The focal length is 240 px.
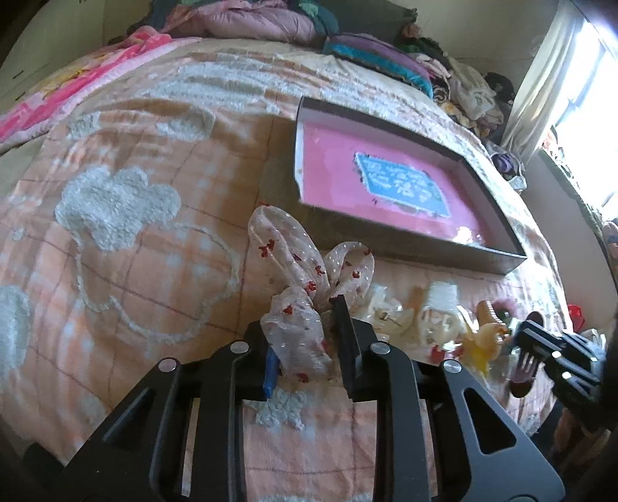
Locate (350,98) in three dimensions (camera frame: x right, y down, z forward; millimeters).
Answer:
(91, -317, 436)

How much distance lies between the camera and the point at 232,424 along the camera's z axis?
0.148 ft

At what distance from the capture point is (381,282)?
176 mm

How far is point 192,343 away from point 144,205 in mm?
114

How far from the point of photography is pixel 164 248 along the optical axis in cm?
13.9

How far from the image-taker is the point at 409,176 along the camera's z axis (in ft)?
0.920

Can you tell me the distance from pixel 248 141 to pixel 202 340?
0.195m

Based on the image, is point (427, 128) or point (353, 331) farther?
point (427, 128)

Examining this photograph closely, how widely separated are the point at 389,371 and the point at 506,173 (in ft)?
5.655

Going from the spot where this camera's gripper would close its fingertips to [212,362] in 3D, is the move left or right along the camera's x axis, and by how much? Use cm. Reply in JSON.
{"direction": "left", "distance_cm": 3.1}

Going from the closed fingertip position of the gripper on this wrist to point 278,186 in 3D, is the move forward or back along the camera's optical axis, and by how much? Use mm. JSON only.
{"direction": "forward", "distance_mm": 74}

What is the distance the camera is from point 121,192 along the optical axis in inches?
6.03

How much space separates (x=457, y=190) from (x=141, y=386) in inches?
16.32

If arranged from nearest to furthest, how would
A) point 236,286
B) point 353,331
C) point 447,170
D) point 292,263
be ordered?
point 353,331
point 292,263
point 236,286
point 447,170

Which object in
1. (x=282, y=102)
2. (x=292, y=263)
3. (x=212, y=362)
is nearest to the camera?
(x=212, y=362)

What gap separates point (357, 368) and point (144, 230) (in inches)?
6.30

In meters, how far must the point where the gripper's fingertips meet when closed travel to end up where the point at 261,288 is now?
0.035

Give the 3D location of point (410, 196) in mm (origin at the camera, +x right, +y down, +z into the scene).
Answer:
(117, -57, 253)

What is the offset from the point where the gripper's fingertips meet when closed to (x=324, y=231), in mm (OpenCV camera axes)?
(11, -45, 32)

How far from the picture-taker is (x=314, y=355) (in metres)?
0.095

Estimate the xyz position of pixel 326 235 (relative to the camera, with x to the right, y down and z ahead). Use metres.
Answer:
(0.012, -0.008, 0.166)

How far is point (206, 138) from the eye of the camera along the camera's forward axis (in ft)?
0.709

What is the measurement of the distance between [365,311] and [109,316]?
0.159m

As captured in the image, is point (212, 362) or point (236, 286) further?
point (236, 286)

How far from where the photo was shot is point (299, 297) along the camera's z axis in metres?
0.107

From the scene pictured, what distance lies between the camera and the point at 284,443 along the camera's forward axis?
0.328ft

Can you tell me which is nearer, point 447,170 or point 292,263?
point 292,263
